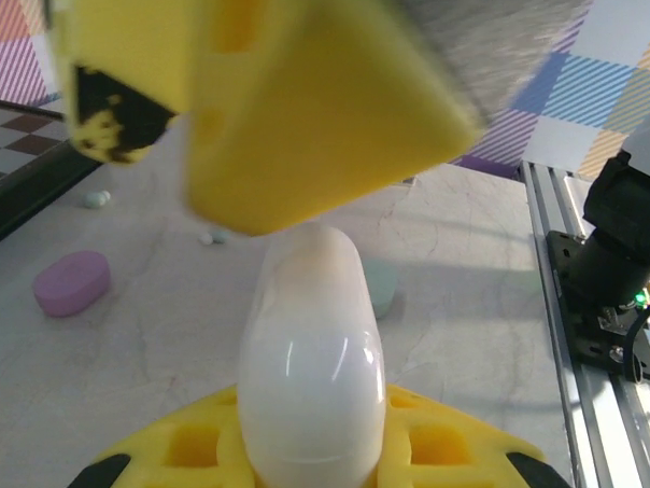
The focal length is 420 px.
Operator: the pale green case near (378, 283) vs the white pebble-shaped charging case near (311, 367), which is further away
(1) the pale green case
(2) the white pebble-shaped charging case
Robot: 1
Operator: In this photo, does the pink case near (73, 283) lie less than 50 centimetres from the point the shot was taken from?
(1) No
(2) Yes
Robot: 2
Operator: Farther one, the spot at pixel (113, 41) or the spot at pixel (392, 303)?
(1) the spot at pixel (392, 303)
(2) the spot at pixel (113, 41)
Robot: 1
